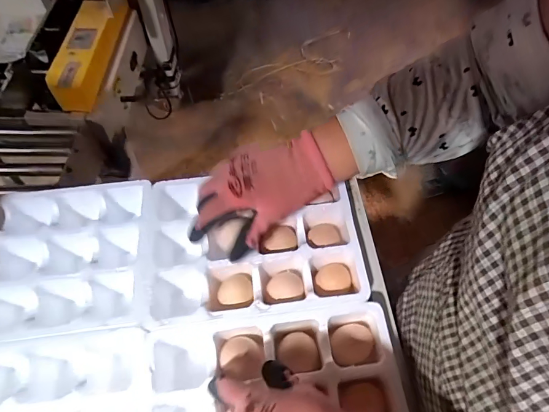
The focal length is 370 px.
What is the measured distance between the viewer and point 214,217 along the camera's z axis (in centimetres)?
36.3

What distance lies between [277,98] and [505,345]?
1.834 metres

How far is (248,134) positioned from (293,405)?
168.3 centimetres

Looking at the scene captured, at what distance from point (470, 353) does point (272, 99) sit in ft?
5.898

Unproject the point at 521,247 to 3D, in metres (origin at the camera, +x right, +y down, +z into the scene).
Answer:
(0.135, 0.023, 0.197)

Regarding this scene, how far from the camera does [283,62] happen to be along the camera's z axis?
2.154 meters

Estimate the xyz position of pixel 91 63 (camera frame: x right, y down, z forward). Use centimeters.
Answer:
(-42.2, -33.1, 87.5)

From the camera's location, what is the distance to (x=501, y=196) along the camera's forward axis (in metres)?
0.215

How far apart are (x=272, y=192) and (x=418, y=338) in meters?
0.196

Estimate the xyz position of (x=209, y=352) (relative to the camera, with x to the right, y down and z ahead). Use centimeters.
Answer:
(-6.4, 14.7, 37.6)

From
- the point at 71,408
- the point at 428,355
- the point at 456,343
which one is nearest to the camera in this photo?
the point at 456,343

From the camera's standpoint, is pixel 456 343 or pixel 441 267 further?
pixel 441 267

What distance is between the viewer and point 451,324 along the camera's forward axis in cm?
29.6

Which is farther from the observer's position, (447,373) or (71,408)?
(71,408)

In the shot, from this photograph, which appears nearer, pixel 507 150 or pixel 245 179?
pixel 507 150

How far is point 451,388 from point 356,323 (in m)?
0.126

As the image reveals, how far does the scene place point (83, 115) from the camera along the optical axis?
2.970ft

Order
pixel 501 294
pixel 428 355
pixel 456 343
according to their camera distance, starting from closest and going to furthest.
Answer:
pixel 501 294 → pixel 456 343 → pixel 428 355

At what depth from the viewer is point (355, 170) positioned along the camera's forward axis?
1.176 ft

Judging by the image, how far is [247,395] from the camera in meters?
0.274

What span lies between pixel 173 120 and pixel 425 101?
1559mm

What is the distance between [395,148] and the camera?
0.344m

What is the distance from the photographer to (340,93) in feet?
6.755
